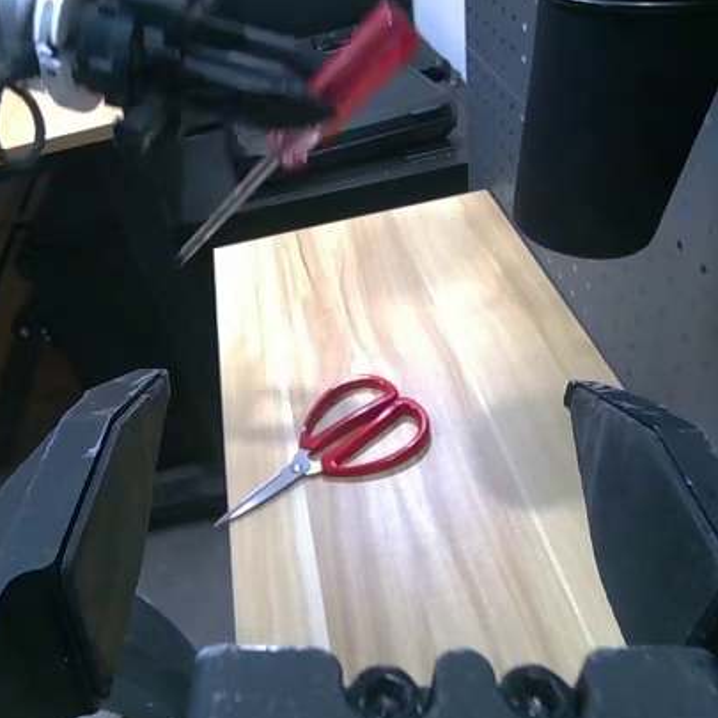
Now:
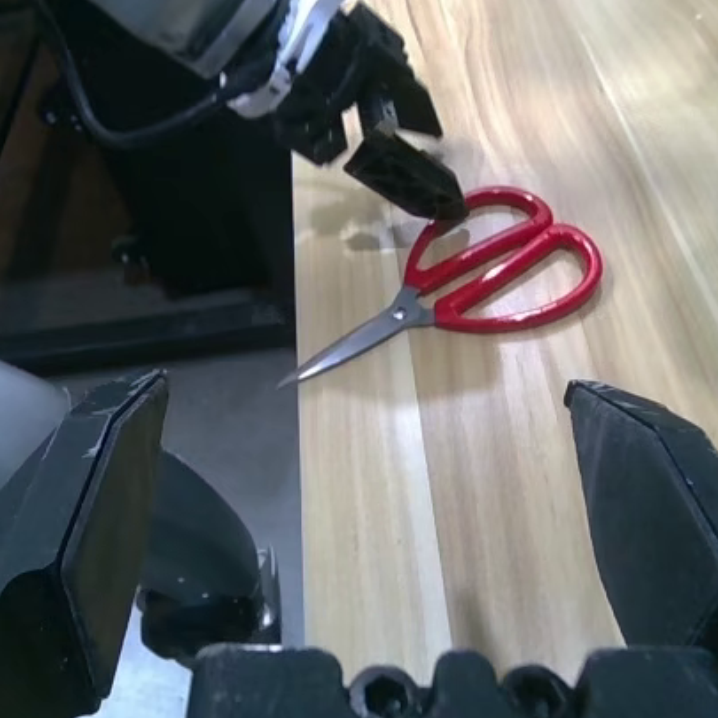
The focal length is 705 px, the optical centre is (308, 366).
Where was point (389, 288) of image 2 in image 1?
[289, 451]
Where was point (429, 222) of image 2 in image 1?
[316, 403]
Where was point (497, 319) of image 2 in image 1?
[363, 466]
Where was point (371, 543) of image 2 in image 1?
[282, 624]
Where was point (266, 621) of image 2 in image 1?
out of view
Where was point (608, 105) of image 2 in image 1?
[437, 313]
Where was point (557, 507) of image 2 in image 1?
[403, 586]
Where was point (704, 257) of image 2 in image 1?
[497, 413]
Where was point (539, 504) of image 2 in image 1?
[391, 585]
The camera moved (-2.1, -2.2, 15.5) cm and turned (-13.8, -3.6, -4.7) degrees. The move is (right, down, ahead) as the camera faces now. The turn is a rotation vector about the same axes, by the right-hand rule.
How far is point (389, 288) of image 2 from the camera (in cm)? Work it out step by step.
In image 1: (289, 451)
Lens distortion: small
With the camera's turn undone = (289, 451) rotated by (13.8, 3.6, 4.7) degrees = (334, 280)
Shift in x = 334 - 389 = -55 px
Pixels from centre = 334 - 308 = 26 px
Depth = (focal length · move right - pixels from centre · move ahead) / shift = (705 · (-2.1) - 26 · 15.5) / (-55) = (-1480.5 - 403) / (-55) = -1883.5 / (-55) = 34.2 cm
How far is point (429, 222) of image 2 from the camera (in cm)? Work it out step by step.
In image 1: (316, 403)
Lens distortion: small
With the camera's turn undone = (316, 403) rotated by (13.8, 3.6, 4.7) degrees = (365, 234)
Shift in x = 365 - 429 = -64 px
Pixels from centre = 365 - 308 = 57 px
Depth = (focal length · move right - pixels from centre · move ahead) / shift = (705 · (-2.1) - 57 · 15.5) / (-64) = (-1480.5 - 883.5) / (-64) = -2364 / (-64) = 36.9 cm
